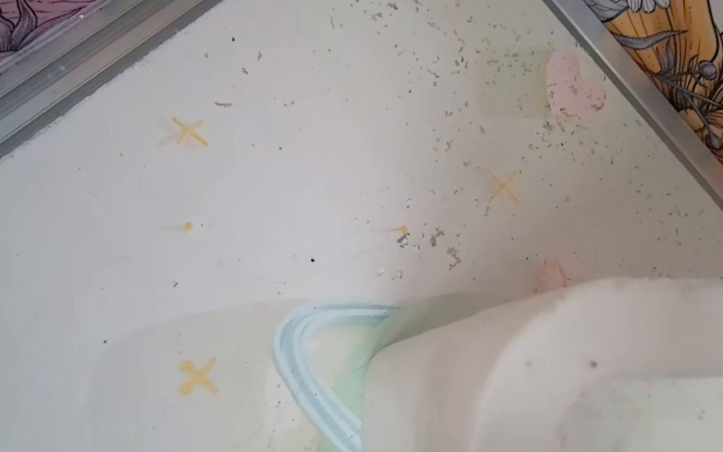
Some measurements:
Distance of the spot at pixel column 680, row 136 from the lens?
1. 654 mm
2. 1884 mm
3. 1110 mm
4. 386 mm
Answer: 4
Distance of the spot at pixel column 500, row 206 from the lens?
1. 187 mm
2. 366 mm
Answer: 2
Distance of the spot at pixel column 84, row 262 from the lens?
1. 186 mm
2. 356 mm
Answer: 2
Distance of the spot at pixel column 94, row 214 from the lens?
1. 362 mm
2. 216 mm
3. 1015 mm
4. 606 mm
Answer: 1
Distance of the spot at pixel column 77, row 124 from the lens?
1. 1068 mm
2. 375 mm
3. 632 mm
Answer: 2
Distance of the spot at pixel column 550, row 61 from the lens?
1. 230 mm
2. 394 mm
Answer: 2
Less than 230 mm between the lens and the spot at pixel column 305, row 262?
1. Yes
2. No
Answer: 2
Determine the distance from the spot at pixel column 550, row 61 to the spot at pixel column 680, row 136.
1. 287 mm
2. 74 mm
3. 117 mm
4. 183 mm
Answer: 3
